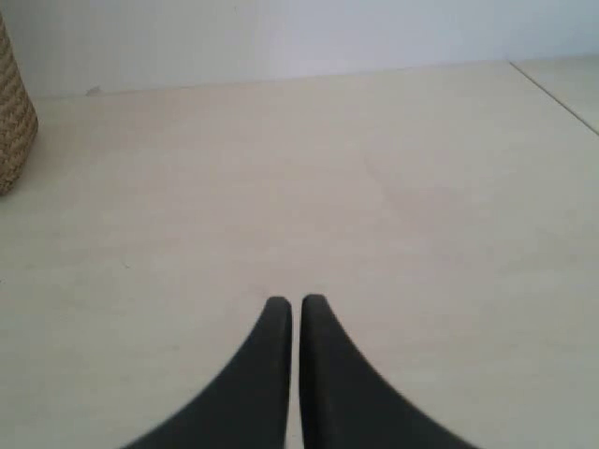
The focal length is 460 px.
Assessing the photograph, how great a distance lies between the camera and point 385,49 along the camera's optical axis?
2.187ft

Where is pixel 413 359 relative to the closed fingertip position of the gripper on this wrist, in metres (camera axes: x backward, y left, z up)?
(-0.173, -0.073, -0.068)

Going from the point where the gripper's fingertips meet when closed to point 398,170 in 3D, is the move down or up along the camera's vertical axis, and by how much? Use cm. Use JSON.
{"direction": "up", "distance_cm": 6.4}

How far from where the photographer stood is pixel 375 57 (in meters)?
0.67

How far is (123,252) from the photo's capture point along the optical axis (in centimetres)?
38.9

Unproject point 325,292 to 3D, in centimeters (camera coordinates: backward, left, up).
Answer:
(-34.2, -2.0, -6.7)

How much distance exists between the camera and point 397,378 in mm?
283

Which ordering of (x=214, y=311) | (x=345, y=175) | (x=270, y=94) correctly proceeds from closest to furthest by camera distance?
(x=214, y=311), (x=345, y=175), (x=270, y=94)

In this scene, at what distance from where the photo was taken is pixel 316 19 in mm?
629

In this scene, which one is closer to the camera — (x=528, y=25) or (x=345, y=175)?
(x=345, y=175)

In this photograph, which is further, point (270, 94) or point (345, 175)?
point (270, 94)

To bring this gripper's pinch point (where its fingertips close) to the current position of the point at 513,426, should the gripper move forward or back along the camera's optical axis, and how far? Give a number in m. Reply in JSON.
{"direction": "forward", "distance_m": 0.137}

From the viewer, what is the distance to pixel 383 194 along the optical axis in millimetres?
438

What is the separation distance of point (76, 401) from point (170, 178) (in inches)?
9.68

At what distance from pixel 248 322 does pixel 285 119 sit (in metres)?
0.32

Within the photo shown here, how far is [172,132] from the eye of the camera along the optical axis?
1.845 feet

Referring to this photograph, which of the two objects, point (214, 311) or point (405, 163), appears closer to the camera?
point (214, 311)

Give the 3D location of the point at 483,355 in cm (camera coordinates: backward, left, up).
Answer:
(-29.3, -11.7, -9.7)

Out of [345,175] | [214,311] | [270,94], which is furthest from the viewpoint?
[270,94]

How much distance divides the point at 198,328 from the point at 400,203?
212mm

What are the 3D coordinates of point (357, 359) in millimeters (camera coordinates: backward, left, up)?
(-86, -11, -29)

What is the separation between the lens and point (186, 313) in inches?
13.06

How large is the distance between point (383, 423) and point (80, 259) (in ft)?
1.23

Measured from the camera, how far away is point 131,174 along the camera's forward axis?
48.9 centimetres

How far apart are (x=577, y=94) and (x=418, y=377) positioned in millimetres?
479

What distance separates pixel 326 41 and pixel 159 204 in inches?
13.86

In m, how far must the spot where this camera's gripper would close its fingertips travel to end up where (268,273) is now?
0.24
